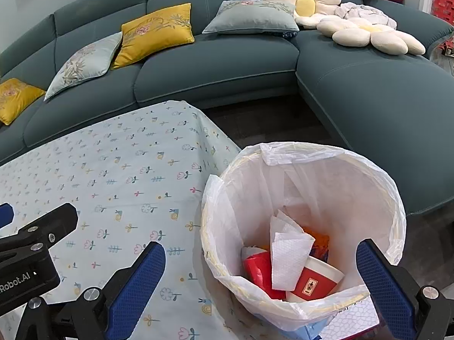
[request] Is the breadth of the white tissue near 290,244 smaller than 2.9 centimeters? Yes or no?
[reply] no
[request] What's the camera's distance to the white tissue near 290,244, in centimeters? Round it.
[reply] 36 centimeters
